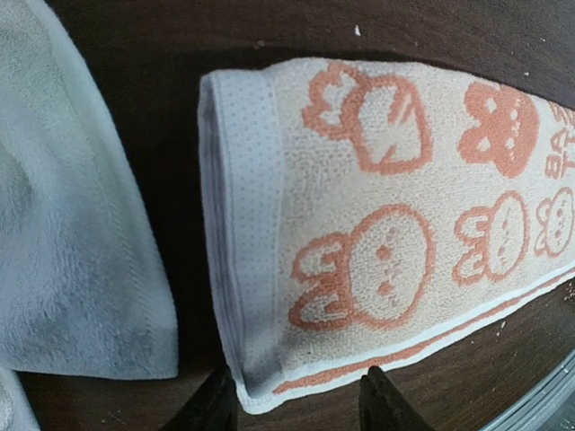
Please tell me the depth of the spot at column 279, row 39 as seen from the camera. Give it in metres.
Approximately 0.091 metres.
Work out how far the spot at column 271, row 144 is from the camera's viewpoint. Give it in metres.
Depth: 0.074 metres.
From the camera, how far is the spot at column 117, row 292 in metres?
Approximately 0.076 metres.
Find the distance between the spot at column 441, row 98 and the spot at column 429, row 389. Give it in metres.
0.157 metres
Which sits closer to the camera, the spot at column 185, row 69 or the spot at column 429, row 389, in this frame?
The spot at column 185, row 69, I think.
Straight-line distance, the spot at column 117, row 292 to the spot at column 381, row 409 in metres?
Estimated: 0.080 metres.
